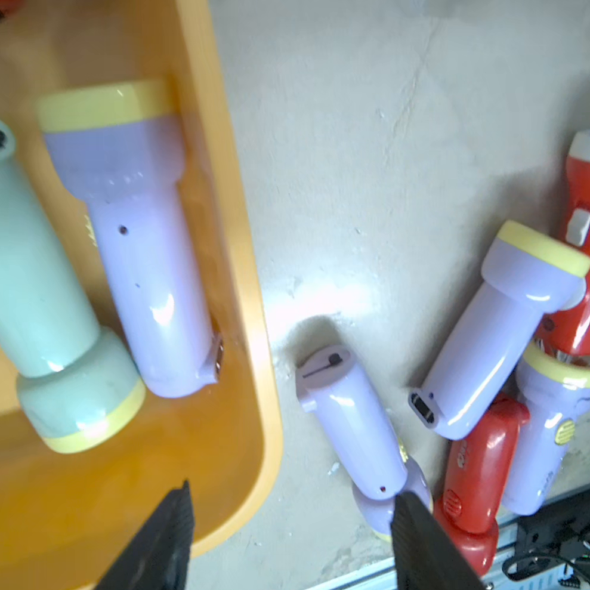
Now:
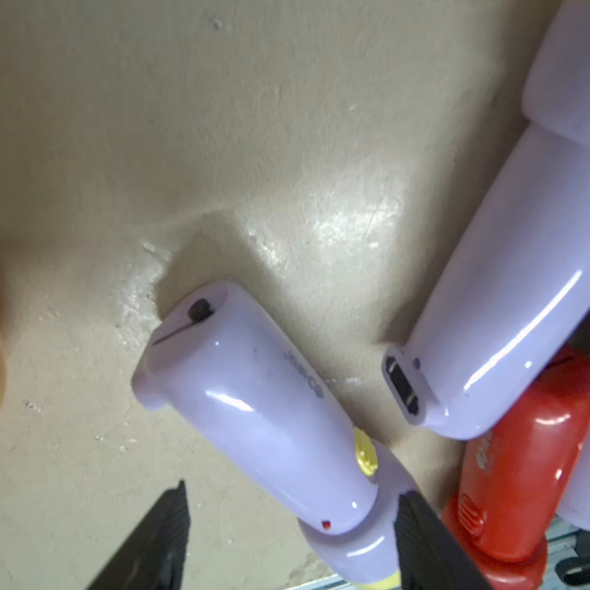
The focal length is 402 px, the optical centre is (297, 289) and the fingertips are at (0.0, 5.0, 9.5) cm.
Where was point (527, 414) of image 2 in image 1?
[485, 430]
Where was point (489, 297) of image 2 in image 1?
[468, 360]
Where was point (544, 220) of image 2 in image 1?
[491, 324]
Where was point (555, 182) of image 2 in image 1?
[495, 308]
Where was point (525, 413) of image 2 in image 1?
[484, 429]
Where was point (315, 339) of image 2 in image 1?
[375, 382]
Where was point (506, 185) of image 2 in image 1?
[474, 306]
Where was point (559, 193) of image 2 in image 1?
[497, 313]
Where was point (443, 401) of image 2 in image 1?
[446, 415]
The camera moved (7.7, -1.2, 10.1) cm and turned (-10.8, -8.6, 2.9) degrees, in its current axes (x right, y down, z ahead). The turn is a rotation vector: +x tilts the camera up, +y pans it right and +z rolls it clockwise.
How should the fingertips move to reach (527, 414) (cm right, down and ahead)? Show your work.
Same point in image 1: (485, 430)
Lens distortion: small, but non-square pixels can throw off triangulation
Depth by eye ≈ 14.5 cm
Right of the camera ≈ 8.3 cm
Down from the camera ≈ 4.2 cm
From the fingertips = (right, down, depth) − fingertips = (8.3, 4.2, 14.5) − (0.0, 5.0, 9.5) = (8.3, -0.8, 5.0) cm
Between the fingers? no
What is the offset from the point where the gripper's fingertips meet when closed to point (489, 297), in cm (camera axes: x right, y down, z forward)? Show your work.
Same point in image 1: (468, 360)
Lens distortion: small
With the camera's turn undone = (468, 360) rotated by (10.8, 8.6, -2.9) degrees = (543, 275)
Parallax in x = 543 − 489 = 54 px
Pixels from centre = 543 − 297 = 246 px
Depth = (focal length × move right − pixels from centre × move ahead) / parallax = (402 × 7.7 − 246 × 10.1) / 54 = (3095.4 − 2484.6) / 54 = 610.8 / 54 = 11.3 cm
Right of the camera = (x − centre x) × depth / focal length = (489 − 297) × 11.3 / 402 = 5.4 cm
Down from the camera = (y − centre y) × depth / focal length = (297 − 289) × 11.3 / 402 = 0.2 cm
From the fingertips = (right, down, depth) − fingertips = (5.4, 0.2, 11.3) − (0.0, 5.0, 9.5) = (5.4, -4.8, 1.8) cm
Between the fingers? no
